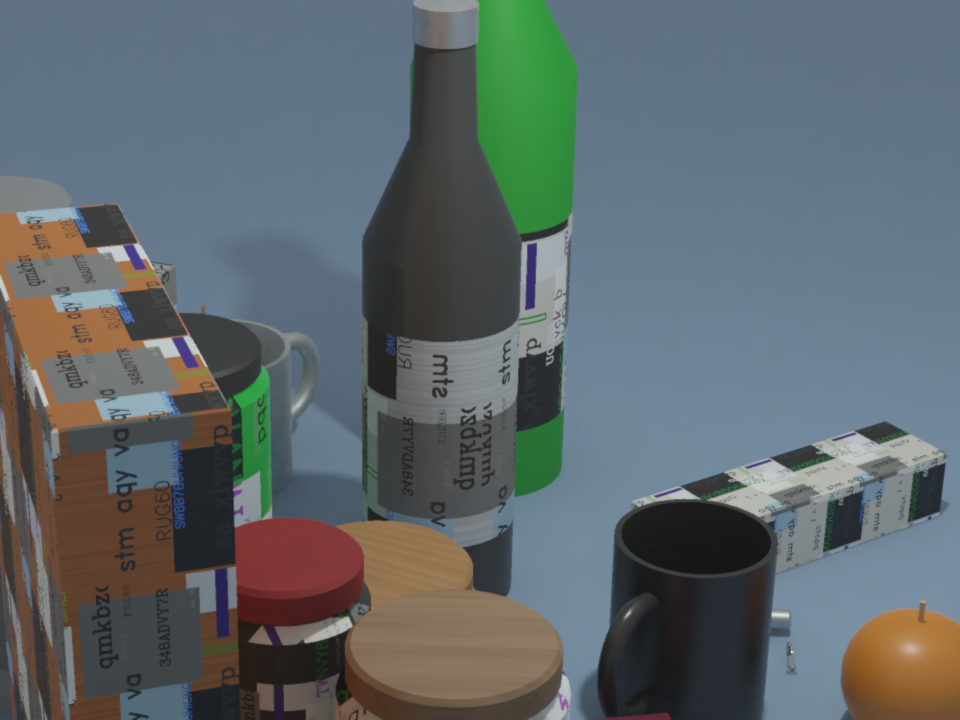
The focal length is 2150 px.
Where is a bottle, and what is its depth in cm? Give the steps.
Pixel: (443, 316)
Opposite edges: (362, 298), (519, 298)
Apparent size = 519 − 362 = 157 px
Real size ≈ 7.4 cm
Depth = focal length × real size / apparent size = 2150 × 7.4 / 157 = 101.3 cm
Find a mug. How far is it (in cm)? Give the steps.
Pixel: (689, 618)
Opposite edges: (610, 604), (770, 619)
Apparent size = √((770 − 610)² + (619 − 604)²) = 161 px
Real size ≈ 7.1 cm
Depth = focal length × real size / apparent size = 2150 × 7.1 / 161 = 94.8 cm
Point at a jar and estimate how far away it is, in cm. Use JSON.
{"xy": [295, 615], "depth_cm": 79.1}
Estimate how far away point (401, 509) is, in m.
1.04
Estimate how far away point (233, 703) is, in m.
0.69
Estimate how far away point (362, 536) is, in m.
0.94
